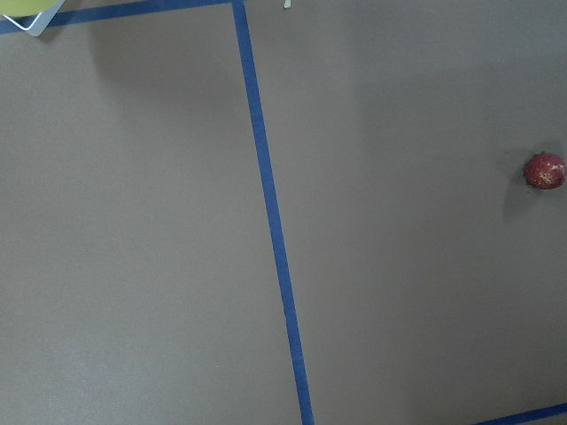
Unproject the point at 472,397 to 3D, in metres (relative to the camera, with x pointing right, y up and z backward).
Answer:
(0.168, -0.162, -0.365)

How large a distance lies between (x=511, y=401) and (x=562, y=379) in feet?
0.168

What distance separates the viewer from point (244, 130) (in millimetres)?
330

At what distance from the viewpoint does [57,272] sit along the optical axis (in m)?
0.326

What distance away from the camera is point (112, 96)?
32.0 cm

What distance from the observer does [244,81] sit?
1.074 feet

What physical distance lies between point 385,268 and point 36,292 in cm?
28.4

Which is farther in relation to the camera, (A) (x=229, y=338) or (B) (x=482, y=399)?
(B) (x=482, y=399)

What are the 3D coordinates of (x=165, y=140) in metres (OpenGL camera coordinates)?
(-0.094, 0.059, -0.326)

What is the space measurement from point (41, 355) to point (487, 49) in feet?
1.454

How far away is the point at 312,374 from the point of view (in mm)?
351

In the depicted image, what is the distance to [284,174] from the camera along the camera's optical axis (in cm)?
33.6

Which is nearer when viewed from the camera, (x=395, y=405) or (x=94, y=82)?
(x=94, y=82)

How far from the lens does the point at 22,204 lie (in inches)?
12.61

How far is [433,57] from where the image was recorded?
339mm

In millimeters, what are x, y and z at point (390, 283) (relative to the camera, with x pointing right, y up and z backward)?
(90, -59, -351)

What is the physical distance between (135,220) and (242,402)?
175mm

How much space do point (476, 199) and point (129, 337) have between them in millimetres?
311

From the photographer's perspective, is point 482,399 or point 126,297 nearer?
point 126,297

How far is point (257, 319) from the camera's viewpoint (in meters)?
0.343

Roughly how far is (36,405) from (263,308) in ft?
0.655
